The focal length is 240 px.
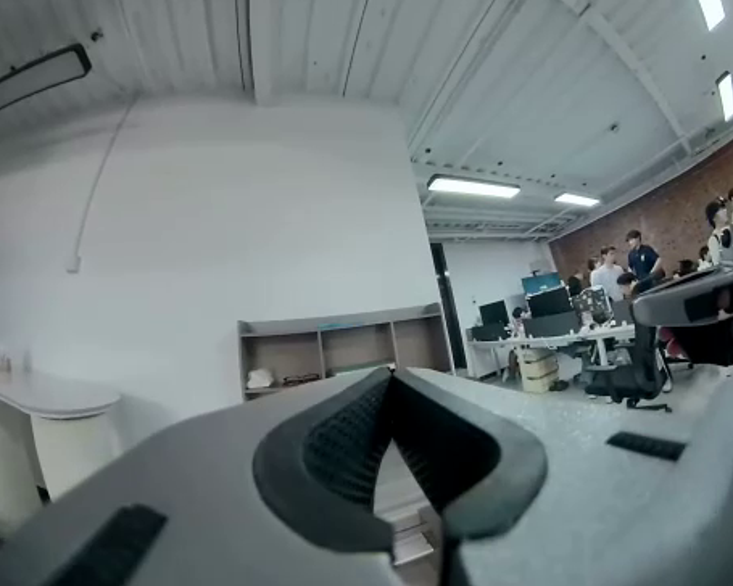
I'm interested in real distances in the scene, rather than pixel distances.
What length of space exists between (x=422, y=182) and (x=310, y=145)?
62.83 inches

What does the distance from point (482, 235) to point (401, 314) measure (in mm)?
3765

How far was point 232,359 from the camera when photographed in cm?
97.6

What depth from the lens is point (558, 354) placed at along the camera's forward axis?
2967 millimetres

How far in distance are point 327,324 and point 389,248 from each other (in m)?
0.498

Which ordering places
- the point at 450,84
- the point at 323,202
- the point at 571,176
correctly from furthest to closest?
the point at 571,176, the point at 450,84, the point at 323,202

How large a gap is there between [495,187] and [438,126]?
0.896 meters

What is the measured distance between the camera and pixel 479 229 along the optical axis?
13.685 feet

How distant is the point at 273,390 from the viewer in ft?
2.902

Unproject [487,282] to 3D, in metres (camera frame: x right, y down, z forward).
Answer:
(2.252, -0.151, 4.230)

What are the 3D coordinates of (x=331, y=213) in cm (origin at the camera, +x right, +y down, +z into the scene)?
(-18.7, -40.7, 120.1)

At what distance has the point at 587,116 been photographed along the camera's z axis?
4.923ft

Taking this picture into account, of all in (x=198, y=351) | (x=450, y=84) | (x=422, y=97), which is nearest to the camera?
(x=198, y=351)

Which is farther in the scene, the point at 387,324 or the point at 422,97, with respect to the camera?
the point at 422,97

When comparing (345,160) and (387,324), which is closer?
(387,324)

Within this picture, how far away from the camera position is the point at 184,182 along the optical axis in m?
1.030

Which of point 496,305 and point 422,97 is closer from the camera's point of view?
point 422,97

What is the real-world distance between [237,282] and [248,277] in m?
0.055

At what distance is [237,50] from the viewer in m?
0.944

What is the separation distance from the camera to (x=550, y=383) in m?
2.777

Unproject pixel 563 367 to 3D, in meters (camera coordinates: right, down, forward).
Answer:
(2.842, 1.215, 2.944)

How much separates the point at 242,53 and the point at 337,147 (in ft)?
2.883

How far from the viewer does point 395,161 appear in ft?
4.493
